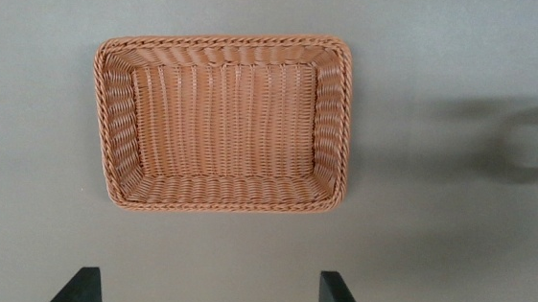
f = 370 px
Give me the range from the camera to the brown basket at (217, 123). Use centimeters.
It's roughly 57.2cm from the lens.
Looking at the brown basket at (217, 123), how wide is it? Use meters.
0.244m
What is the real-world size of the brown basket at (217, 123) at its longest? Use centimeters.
It comes to about 34.4cm.
